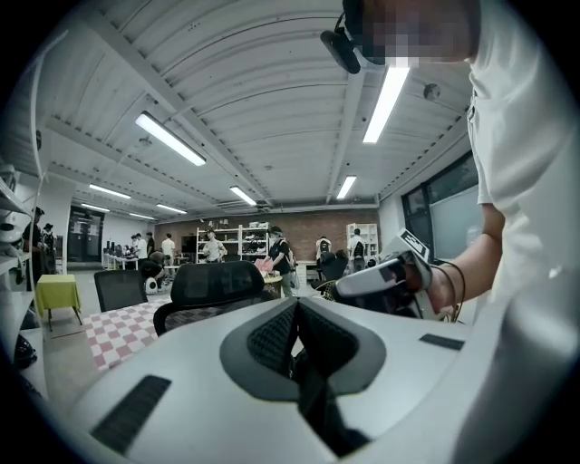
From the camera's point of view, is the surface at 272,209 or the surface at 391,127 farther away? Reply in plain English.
The surface at 272,209, by depth.
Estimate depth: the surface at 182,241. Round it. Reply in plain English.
15 ft or so.
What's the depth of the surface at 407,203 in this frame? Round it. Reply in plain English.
It's 11 ft away.
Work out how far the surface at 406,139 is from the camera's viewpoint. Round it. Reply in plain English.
About 6 ft.
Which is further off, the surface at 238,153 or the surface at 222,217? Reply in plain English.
Probably the surface at 222,217.
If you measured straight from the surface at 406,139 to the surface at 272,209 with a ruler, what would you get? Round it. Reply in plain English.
Around 13 ft, point to point.
